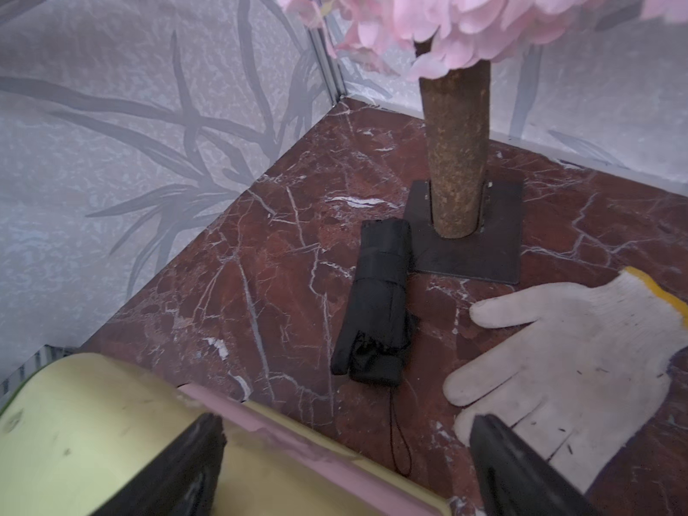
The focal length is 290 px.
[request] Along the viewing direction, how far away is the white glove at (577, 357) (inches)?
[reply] approx. 10.3 inches
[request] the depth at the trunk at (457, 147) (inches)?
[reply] approx. 9.9 inches
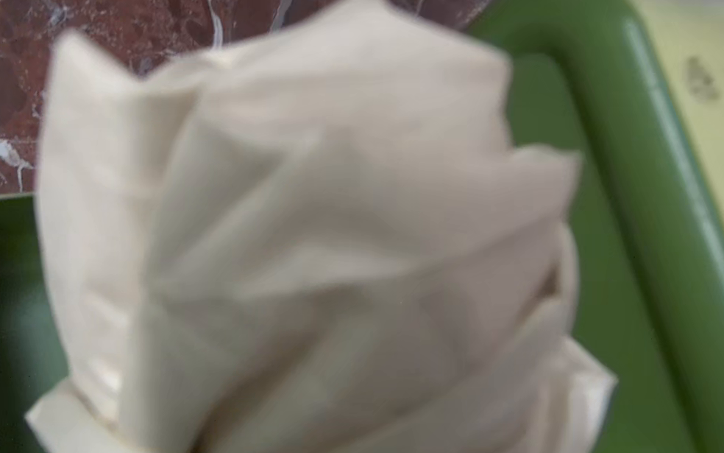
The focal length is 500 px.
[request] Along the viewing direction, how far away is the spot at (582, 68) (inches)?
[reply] approx. 4.2 inches
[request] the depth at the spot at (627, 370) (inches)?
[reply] approx. 4.1 inches
